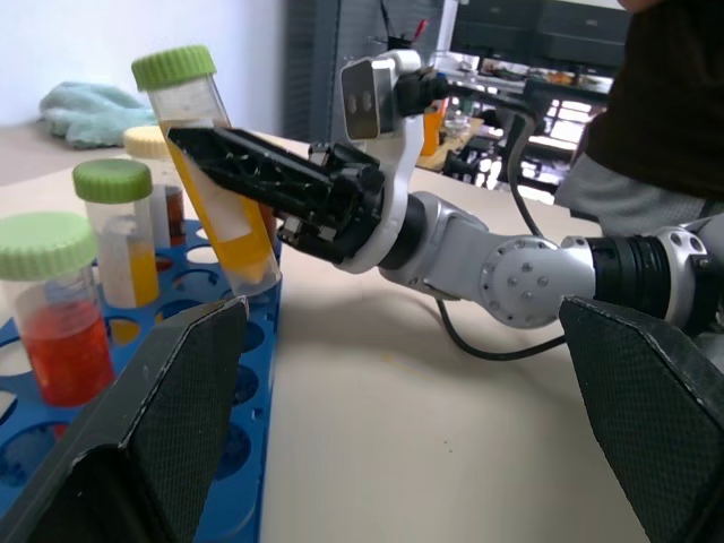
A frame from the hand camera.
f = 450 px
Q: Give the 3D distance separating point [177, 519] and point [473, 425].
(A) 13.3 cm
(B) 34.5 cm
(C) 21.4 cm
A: C
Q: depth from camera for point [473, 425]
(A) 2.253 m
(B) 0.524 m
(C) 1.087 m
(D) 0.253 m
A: D
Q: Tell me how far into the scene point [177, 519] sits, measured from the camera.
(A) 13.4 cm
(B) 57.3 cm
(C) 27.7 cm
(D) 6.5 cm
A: D
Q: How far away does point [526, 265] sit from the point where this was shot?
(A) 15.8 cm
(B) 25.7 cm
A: B
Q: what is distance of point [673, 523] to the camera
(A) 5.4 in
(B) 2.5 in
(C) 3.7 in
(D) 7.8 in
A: B
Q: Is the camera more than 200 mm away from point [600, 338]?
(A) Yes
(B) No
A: B
